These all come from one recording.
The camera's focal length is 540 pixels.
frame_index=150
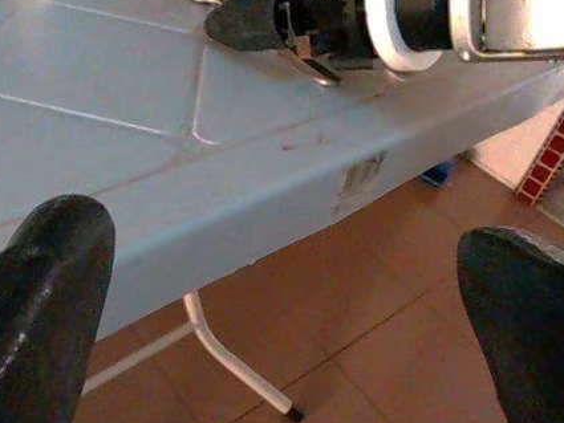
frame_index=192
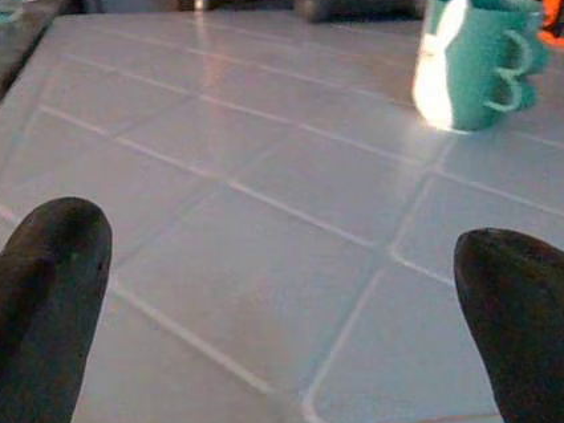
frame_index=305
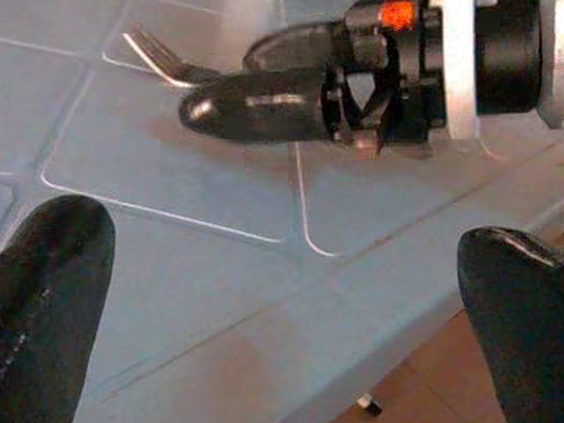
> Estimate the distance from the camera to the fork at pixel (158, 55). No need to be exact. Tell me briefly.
It's roughly 29 cm from the lens.
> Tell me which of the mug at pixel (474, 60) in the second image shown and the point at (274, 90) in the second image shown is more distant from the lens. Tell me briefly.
That's the point at (274, 90) in the second image shown.
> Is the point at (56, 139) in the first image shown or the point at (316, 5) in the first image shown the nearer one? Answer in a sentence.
The point at (56, 139) in the first image shown is closer to the camera.
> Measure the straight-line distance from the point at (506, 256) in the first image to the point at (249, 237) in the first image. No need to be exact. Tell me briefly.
approx 12 cm
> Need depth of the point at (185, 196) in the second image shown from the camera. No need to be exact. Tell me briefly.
Maybe 31 cm.
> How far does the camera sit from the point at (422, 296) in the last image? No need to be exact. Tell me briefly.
About 19 cm.
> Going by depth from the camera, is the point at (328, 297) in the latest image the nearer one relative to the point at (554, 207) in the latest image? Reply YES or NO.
YES
